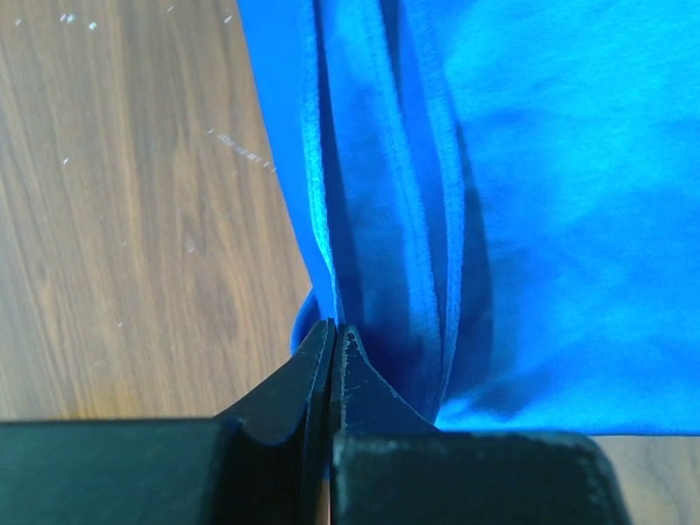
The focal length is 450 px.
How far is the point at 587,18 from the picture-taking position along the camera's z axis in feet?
0.450

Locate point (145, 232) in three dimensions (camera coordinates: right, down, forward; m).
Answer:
(-0.121, -0.018, 0.270)

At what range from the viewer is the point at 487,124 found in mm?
157

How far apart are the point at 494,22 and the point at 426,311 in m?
0.099

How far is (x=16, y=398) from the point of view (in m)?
0.405

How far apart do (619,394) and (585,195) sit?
2.75 inches

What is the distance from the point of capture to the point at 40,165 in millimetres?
305

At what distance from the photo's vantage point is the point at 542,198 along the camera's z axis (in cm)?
15.5

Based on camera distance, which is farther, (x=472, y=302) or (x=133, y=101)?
(x=133, y=101)

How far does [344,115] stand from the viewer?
0.502ft

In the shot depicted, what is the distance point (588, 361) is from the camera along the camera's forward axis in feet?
0.506

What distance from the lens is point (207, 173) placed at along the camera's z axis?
23.6cm

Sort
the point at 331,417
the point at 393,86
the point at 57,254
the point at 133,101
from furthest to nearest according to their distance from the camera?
the point at 57,254
the point at 133,101
the point at 393,86
the point at 331,417

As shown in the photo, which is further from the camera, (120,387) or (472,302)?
(120,387)

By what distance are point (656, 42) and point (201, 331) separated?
0.248 m

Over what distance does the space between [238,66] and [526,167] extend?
5.48 inches

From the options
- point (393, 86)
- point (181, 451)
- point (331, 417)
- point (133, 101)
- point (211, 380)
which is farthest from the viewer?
point (211, 380)

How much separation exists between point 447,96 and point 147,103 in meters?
0.171

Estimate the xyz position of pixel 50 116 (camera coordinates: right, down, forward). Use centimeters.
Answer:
(-18.9, -9.2, 28.8)

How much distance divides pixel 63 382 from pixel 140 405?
9.1 cm

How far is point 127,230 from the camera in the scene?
0.278 meters

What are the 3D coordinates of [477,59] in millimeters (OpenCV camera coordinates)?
(44, -70, 153)

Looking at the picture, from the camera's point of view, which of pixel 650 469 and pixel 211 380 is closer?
pixel 650 469
